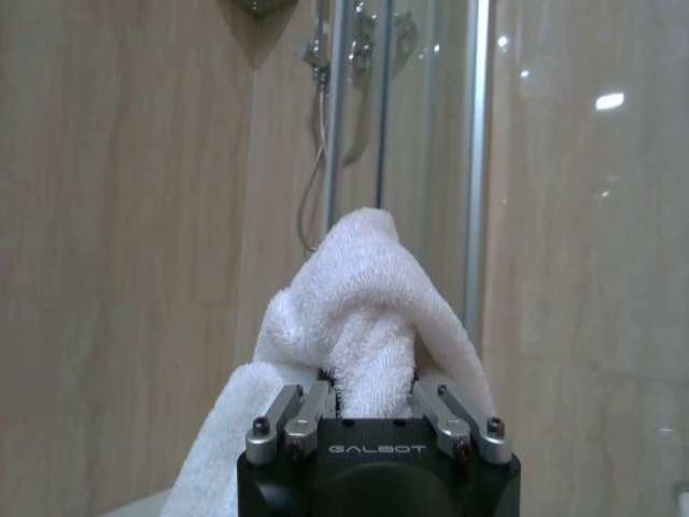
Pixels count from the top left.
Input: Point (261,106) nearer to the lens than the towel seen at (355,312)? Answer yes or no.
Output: No
